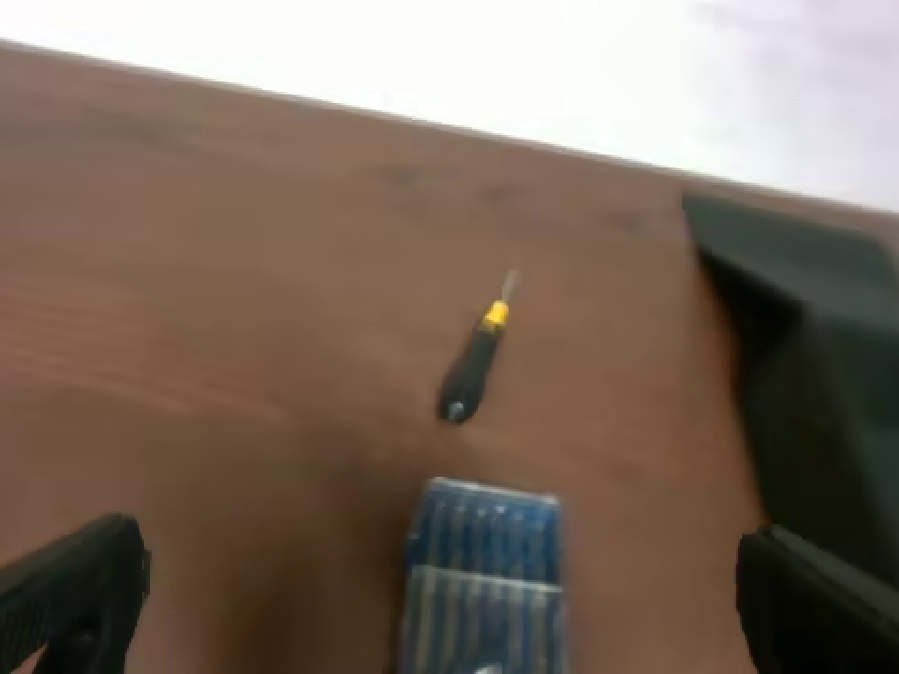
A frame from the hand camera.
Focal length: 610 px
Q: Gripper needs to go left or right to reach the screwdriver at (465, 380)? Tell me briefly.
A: Right!
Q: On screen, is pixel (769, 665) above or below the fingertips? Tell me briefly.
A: In the frame, pixel (769, 665) is below the fingertips.
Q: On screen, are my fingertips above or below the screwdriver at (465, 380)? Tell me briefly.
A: In the photo, the fingertips are below the screwdriver at (465, 380).
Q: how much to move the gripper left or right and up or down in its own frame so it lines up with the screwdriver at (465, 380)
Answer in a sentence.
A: It's 0.4 in right and 4.0 in down in the gripper's frame.
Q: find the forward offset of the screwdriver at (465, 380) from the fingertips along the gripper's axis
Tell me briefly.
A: 8.9 in forward.
